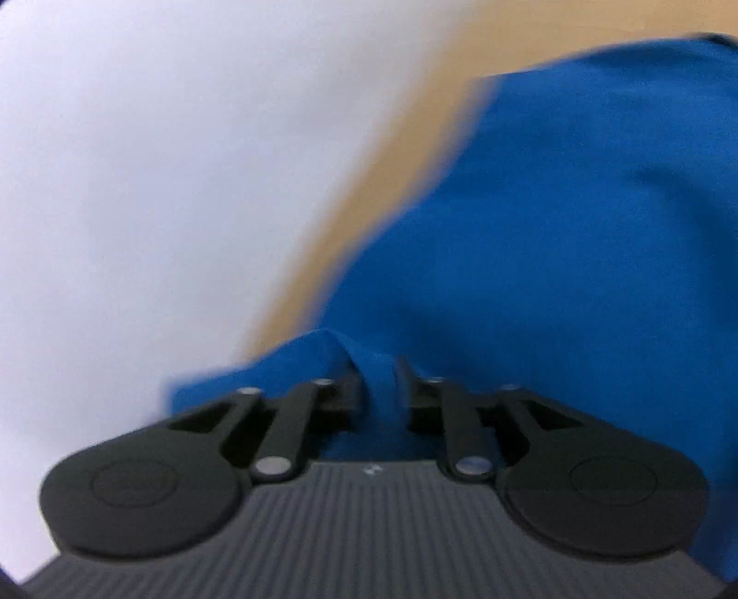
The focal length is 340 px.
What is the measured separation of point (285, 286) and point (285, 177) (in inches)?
5.45

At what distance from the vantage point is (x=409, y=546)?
4.2 cm

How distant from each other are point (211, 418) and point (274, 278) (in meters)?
0.347

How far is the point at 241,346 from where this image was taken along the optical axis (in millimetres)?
465

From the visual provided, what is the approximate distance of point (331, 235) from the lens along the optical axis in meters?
0.361

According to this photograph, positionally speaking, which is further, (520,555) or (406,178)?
(406,178)

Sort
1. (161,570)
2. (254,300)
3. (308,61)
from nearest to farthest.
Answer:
(161,570), (308,61), (254,300)

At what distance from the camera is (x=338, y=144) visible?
326 mm

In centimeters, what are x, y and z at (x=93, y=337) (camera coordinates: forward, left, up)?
(37.5, 41.4, -2.8)

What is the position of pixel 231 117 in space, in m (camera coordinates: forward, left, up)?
(0.275, 0.143, 0.199)

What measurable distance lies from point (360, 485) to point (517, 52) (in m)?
0.355

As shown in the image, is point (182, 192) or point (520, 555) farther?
point (182, 192)

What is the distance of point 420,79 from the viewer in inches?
11.63

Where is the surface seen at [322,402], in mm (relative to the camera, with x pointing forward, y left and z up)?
(98, 16, -25)

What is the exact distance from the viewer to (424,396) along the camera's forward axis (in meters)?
0.099

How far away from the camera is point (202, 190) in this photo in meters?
0.315

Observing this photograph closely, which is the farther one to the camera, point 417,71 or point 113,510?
point 417,71

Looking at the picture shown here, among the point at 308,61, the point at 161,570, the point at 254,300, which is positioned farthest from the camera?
the point at 254,300

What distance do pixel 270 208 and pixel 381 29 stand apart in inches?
9.04

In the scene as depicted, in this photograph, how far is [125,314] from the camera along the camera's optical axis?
14.69 inches

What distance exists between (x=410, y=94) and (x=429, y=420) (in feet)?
1.115

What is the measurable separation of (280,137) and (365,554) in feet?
1.165

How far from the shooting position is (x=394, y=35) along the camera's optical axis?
25.7 cm
